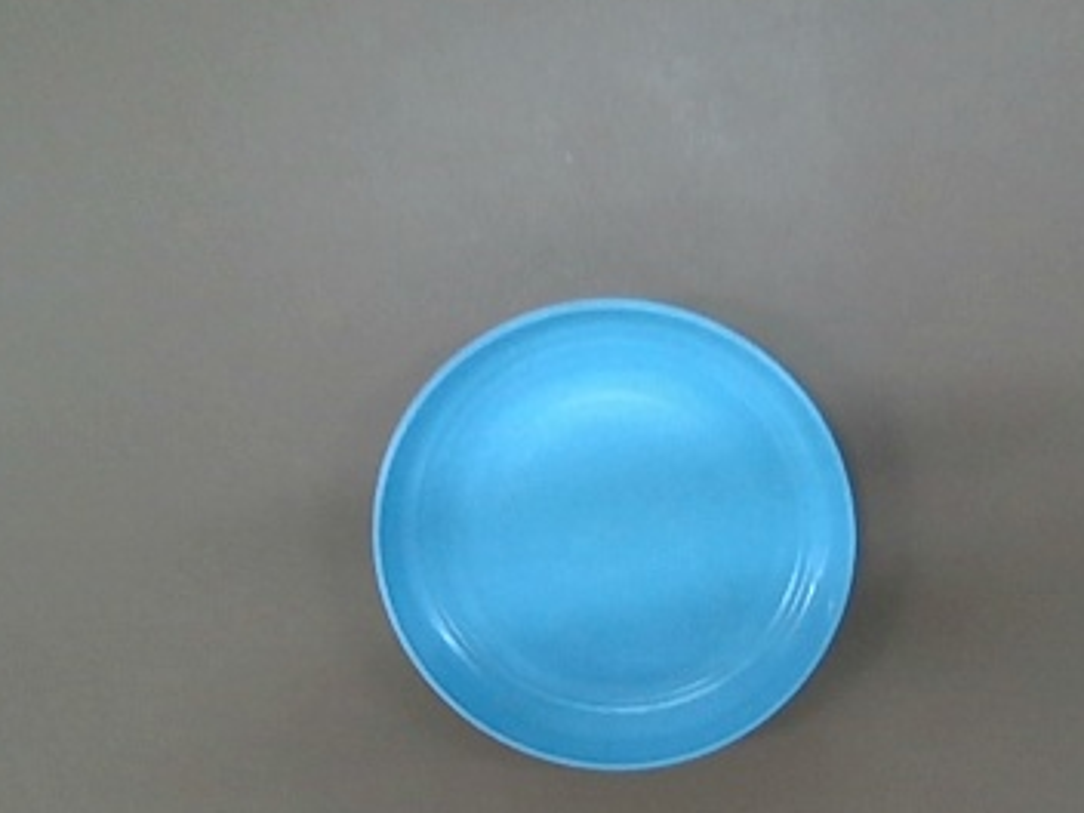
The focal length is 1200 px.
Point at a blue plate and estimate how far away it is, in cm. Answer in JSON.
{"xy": [617, 540], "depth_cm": 50.6}
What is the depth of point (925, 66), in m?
0.478
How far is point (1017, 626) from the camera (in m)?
0.516
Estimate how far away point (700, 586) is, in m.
0.508
